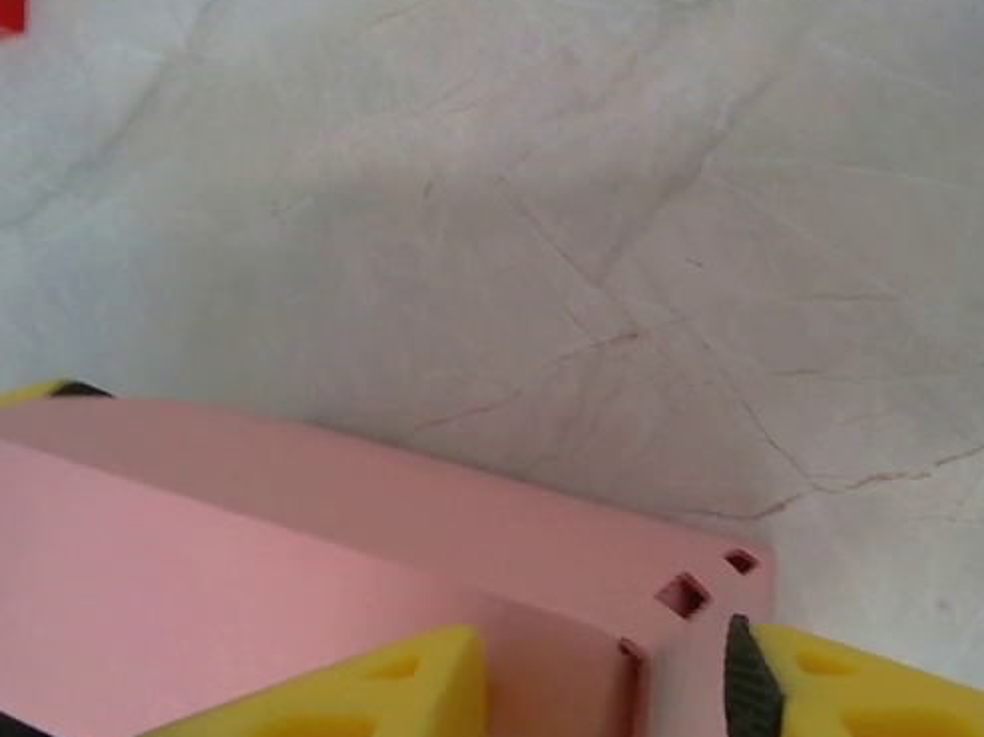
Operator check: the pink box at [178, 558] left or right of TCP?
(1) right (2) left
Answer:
(2) left
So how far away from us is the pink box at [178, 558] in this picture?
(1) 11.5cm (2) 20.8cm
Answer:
(1) 11.5cm
